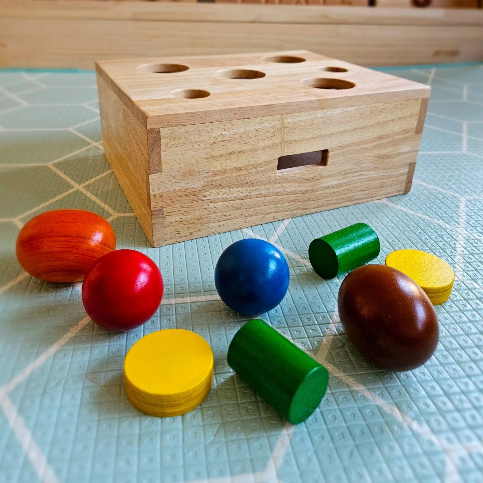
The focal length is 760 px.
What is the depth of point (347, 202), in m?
0.538
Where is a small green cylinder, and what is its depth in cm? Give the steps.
Position in the image: (278, 370)
Endpoints: (236, 332), (316, 406)
Size in the image = sqrt((316 - 236)^2 + (406 - 332)^2) = 109 px
Actual size ≈ 5.1 cm
Distance from the camera = focal length * actual size / size in the image = 760 * 5.1 / 109 = 35.6 cm
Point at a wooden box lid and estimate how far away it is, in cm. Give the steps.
Position in the image: (246, 86)
Endpoints: (110, 86), (427, 86)
Size in the image = 427 - 110 = 317 px
Actual size ≈ 20.9 cm
Distance from the camera = focal length * actual size / size in the image = 760 * 20.9 / 317 = 50.1 cm
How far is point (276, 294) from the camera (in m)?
0.403
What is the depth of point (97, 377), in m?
0.372
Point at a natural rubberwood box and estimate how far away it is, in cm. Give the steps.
Position in the image: (253, 138)
Endpoints: (105, 145), (422, 128)
Size in the image = sqrt((422 - 105)^2 + (145 - 128)^2) = 317 px
Actual size ≈ 20.5 cm
Distance from the camera = focal length * actual size / size in the image = 760 * 20.5 / 317 = 49.1 cm
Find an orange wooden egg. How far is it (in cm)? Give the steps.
Position in the image: (64, 244)
Endpoints: (17, 256), (113, 232)
Size in the image = sqrt((113 - 17)^2 + (256 - 232)^2) = 99 px
Actual size ≈ 5.4 cm
Distance from the camera = focal length * actual size / size in the image = 760 * 5.4 / 99 = 41.5 cm
